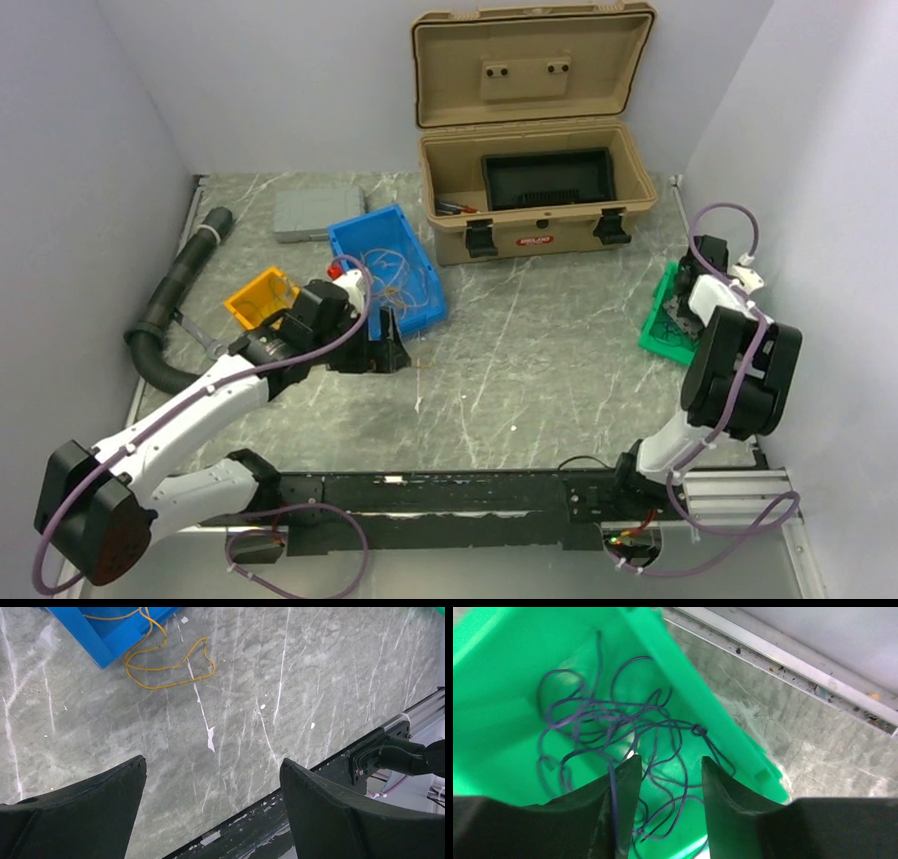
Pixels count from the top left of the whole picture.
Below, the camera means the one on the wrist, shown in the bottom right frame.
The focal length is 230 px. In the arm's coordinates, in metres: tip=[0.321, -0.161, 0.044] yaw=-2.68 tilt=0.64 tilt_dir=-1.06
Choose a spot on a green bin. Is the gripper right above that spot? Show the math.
Green bin: pixel (500, 686)
Where the gripper would land: (673, 747)
Error right in the picture: about -0.091 m
Error up in the picture: about 0.048 m
Picture right, in the arm's axes = (cos(yaw), sin(yaw)) = (cos(-2.68), sin(-2.68)) = (-0.895, -0.445)
Picture up, in the arm's axes = (-sin(yaw), cos(yaw)) = (0.445, -0.895)
Move = error right * picture right + error up * picture up = -0.091 * (-0.895, -0.445) + 0.048 * (0.445, -0.895) = (0.103, -0.002) m
Goal = tip + move = (0.321, -0.161) + (0.103, -0.002) = (0.424, -0.163) m
Distance to move = sqrt(0.103^2 + (-0.002)^2) = 0.103 m
Lined up (within 0.02 m)? 0.103 >= 0.02, so no
